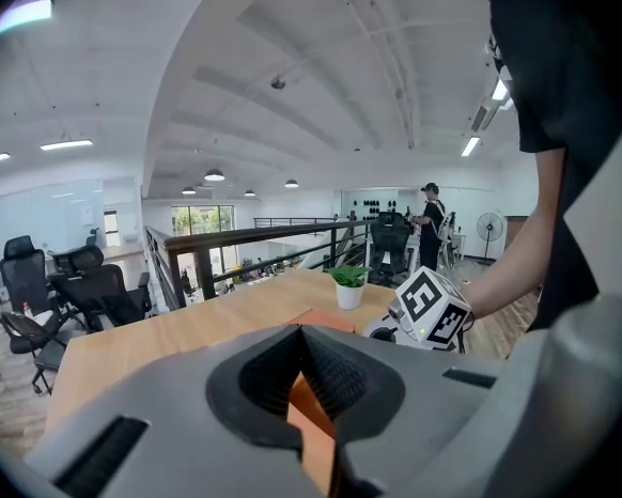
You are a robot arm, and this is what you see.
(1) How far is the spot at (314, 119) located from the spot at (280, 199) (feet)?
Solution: roughly 11.9 ft
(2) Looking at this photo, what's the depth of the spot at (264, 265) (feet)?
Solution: roughly 3.5 ft
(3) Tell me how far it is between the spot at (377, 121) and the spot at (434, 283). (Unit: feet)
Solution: roughly 16.3 ft
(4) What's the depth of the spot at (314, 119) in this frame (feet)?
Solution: roughly 11.7 ft
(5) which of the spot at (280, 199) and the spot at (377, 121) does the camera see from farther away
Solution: the spot at (280, 199)
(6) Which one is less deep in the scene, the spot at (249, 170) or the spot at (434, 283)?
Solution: the spot at (434, 283)
